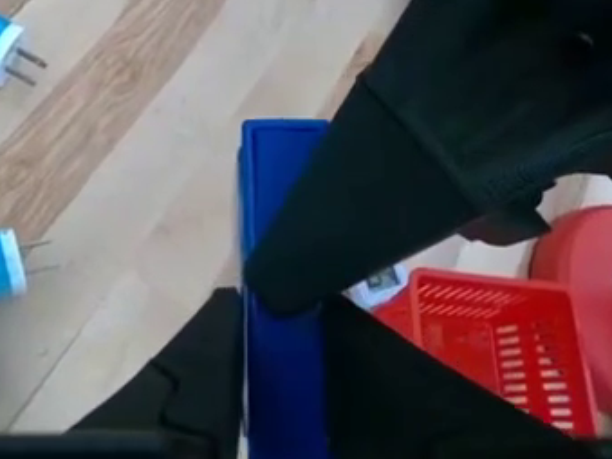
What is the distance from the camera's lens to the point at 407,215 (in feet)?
0.311

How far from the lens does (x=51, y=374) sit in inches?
10.58

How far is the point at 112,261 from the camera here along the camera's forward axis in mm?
298

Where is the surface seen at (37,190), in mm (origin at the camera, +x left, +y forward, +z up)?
(140, 289, 20)

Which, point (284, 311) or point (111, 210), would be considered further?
point (111, 210)

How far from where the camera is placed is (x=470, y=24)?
9.3cm

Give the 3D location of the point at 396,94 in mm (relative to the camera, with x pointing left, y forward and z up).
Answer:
(-14, 94, 21)

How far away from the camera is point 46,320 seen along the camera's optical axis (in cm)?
27.4

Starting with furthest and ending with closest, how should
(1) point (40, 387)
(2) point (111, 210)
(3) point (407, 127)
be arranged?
(2) point (111, 210) > (1) point (40, 387) > (3) point (407, 127)

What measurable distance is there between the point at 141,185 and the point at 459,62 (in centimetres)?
25.1

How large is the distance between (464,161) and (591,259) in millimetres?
371

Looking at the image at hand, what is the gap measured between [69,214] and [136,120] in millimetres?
69

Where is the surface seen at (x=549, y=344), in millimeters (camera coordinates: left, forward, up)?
(-141, 365, -67)

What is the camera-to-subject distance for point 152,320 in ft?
0.980

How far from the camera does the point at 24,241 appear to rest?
10.98 inches

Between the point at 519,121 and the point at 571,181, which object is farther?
the point at 571,181

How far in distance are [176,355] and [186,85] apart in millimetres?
295

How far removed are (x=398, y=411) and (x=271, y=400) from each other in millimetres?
34

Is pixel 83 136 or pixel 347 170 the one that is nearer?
pixel 347 170

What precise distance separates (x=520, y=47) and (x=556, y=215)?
0.393 m

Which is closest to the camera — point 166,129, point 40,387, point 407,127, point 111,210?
point 407,127

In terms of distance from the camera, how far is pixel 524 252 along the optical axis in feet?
1.419

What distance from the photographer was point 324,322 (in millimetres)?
98
